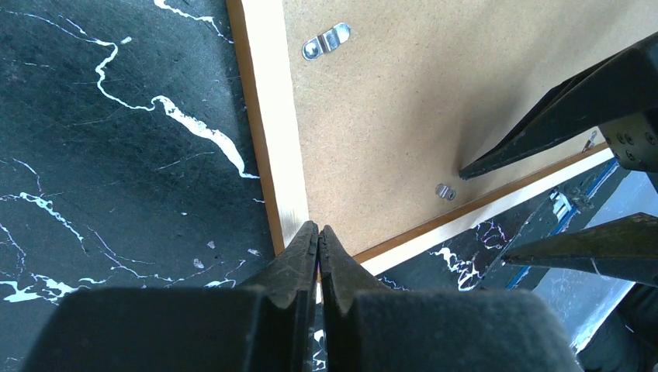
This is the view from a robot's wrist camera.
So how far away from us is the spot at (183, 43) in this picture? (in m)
0.124 meters
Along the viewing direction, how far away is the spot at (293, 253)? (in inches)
4.1 inches
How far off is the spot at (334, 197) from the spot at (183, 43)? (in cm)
9.9 centimeters
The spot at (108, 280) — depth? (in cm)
14.7 centimeters
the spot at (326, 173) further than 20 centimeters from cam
no
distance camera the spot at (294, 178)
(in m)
0.153 meters
